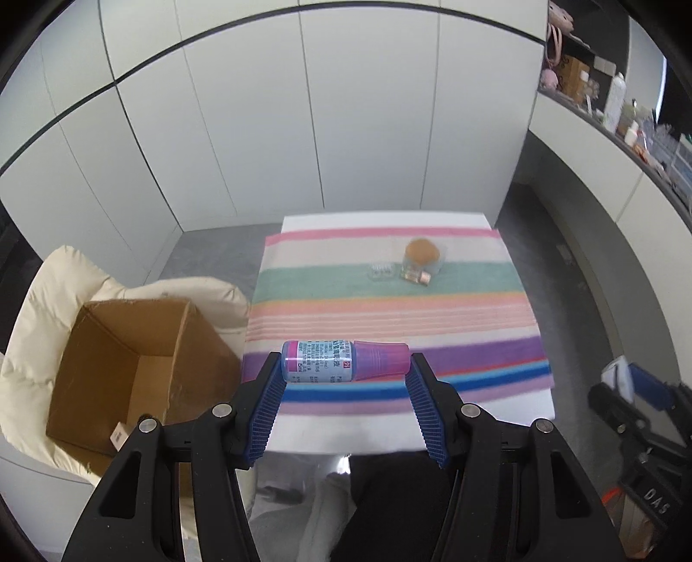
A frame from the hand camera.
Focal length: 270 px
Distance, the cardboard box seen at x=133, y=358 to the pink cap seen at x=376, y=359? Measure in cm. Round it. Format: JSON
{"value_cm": 63}
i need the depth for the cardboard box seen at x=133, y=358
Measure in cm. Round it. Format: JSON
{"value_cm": 46}
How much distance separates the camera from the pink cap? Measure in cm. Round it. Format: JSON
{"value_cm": 11}
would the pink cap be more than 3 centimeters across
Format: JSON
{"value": false}
